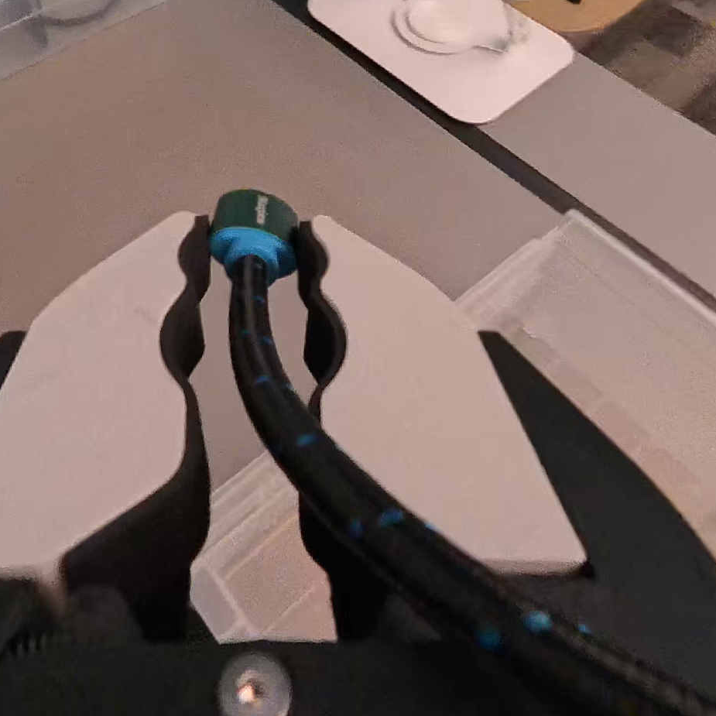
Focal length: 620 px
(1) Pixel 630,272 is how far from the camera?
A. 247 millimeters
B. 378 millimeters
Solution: B
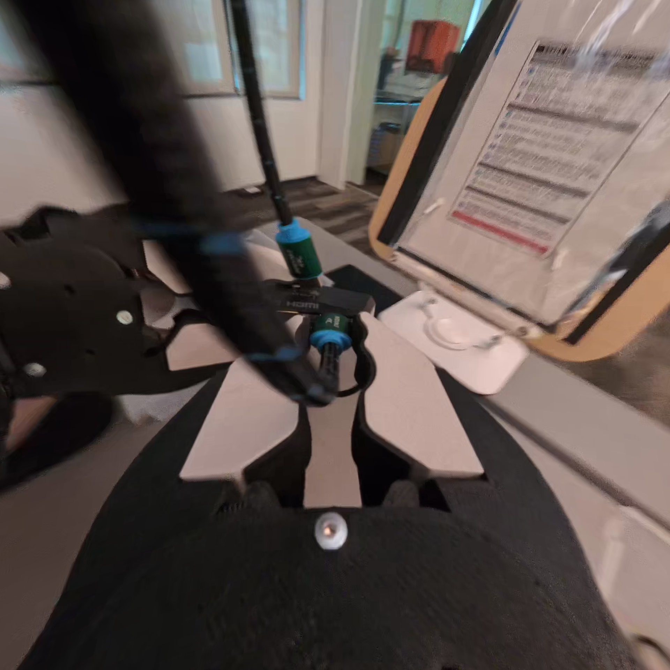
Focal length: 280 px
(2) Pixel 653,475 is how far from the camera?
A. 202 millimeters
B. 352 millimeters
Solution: B
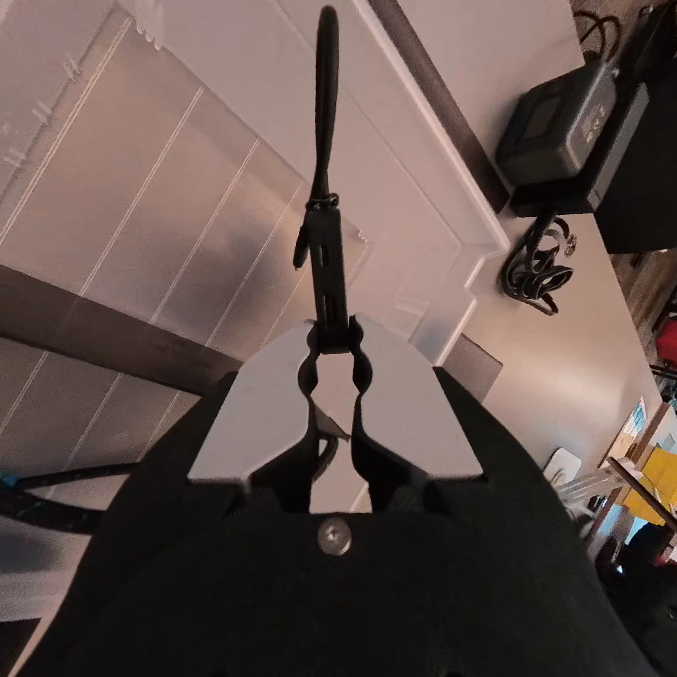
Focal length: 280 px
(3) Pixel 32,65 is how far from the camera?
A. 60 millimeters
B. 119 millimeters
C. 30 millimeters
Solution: B
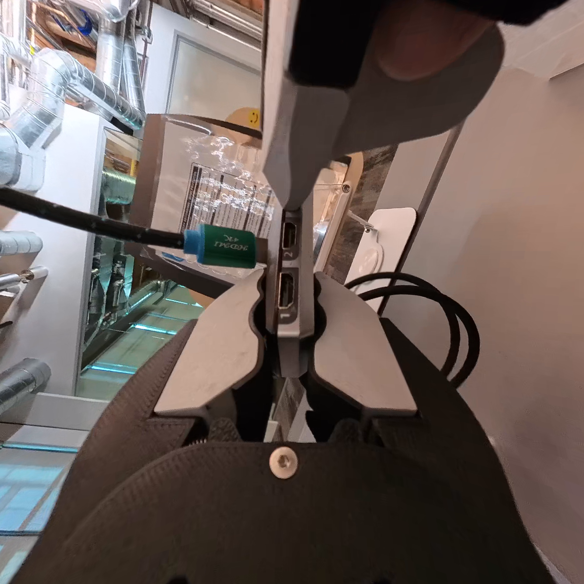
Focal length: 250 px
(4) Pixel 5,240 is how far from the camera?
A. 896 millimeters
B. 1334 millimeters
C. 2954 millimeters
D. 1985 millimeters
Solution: D
